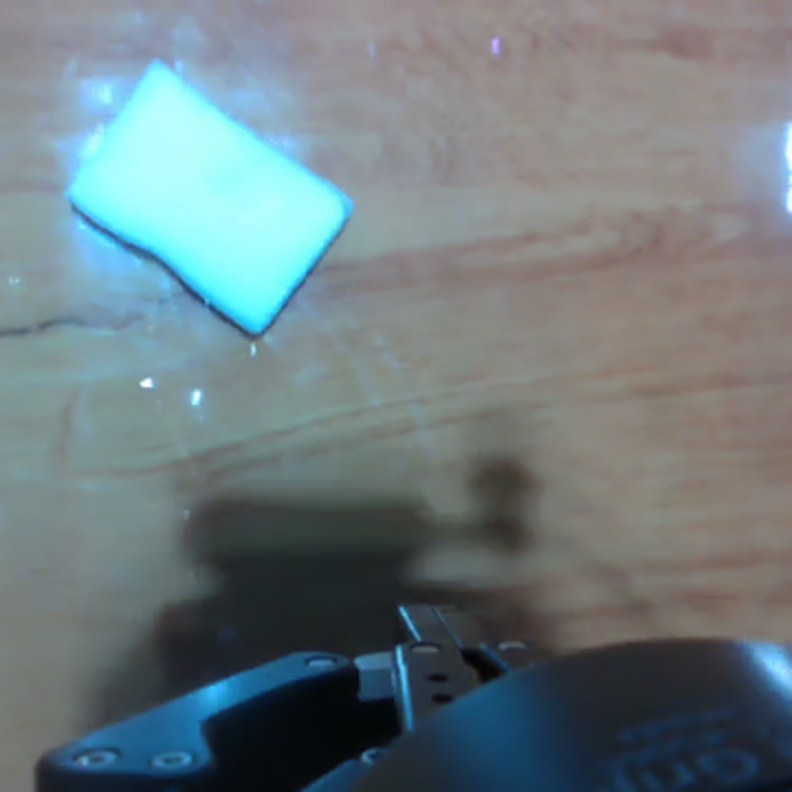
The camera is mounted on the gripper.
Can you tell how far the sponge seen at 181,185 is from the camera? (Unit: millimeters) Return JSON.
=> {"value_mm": 388}
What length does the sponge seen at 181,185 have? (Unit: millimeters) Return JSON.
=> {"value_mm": 95}
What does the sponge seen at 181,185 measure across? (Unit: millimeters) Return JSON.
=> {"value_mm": 60}
